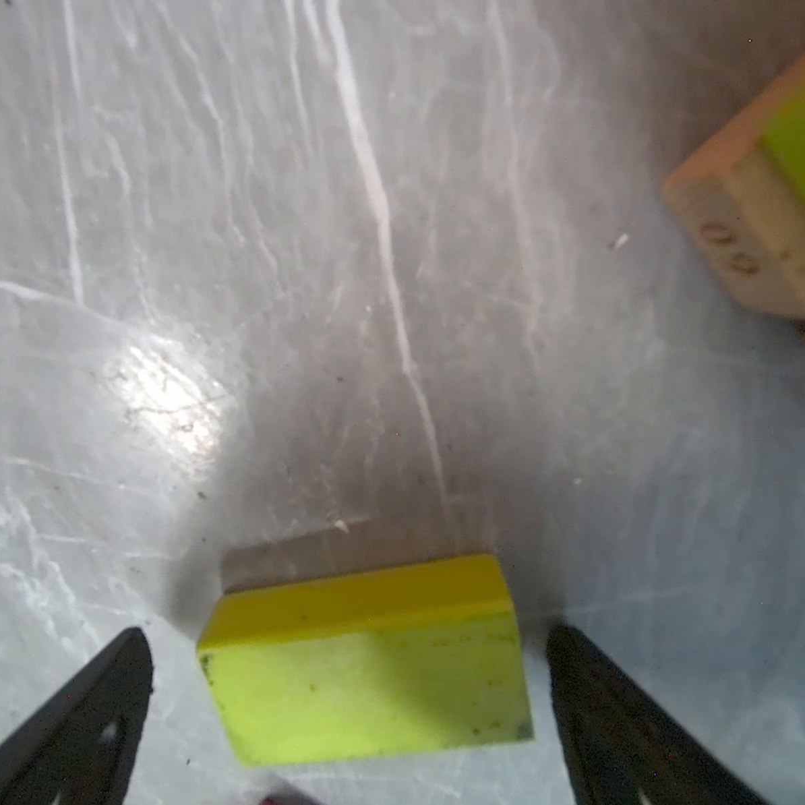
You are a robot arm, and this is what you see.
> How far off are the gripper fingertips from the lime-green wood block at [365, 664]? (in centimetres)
1.1
